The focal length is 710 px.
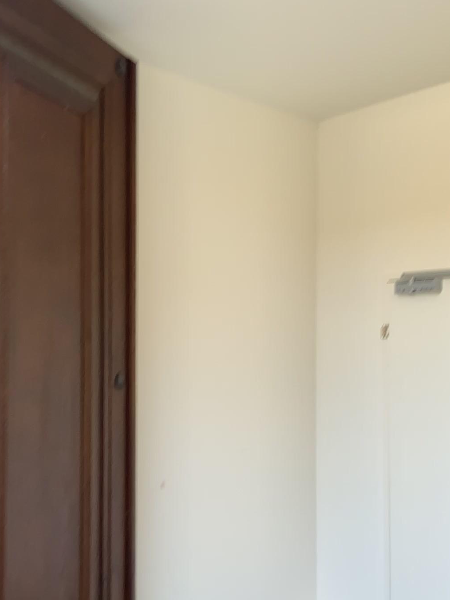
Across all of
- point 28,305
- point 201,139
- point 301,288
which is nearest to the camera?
point 28,305

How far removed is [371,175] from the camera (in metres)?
3.88

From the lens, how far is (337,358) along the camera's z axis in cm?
397

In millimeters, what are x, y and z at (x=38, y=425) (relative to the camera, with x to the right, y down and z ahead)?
(-621, 417, 2327)

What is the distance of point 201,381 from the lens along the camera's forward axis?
3469 mm

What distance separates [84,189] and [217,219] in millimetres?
1068

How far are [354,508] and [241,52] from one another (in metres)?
2.41

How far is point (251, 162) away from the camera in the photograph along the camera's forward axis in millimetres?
3774

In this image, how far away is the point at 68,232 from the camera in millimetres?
2534

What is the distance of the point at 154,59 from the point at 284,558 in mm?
2650

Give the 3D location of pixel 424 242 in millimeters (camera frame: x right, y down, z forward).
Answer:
(1007, -291, 3623)

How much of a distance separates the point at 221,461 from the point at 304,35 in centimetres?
202

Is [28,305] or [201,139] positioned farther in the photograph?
[201,139]

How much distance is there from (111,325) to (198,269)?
82cm

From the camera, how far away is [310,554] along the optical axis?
4.01 meters

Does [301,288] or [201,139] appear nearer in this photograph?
[201,139]

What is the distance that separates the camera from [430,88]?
361 centimetres

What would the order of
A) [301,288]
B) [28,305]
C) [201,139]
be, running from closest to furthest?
[28,305] → [201,139] → [301,288]

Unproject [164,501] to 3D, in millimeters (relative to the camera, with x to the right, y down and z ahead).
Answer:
(-283, 947, 3287)

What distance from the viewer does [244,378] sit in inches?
145

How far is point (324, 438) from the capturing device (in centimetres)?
402

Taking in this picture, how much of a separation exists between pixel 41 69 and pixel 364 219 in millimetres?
2066
